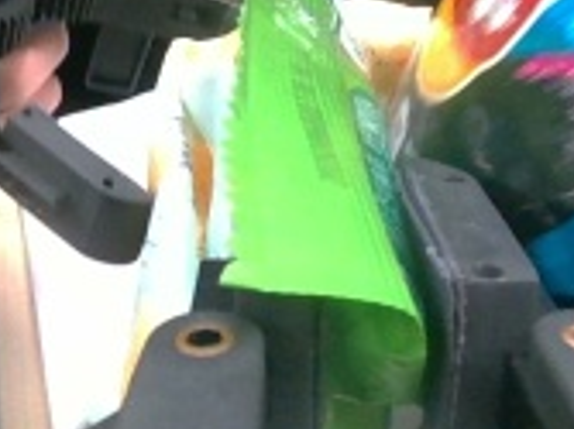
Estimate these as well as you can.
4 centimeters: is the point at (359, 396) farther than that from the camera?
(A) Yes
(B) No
A
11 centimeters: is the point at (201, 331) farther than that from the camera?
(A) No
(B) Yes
A
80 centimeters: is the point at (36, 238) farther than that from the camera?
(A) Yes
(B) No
B
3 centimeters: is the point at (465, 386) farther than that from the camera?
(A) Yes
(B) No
A
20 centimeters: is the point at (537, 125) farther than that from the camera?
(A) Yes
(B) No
B
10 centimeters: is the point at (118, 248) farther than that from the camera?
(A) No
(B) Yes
B
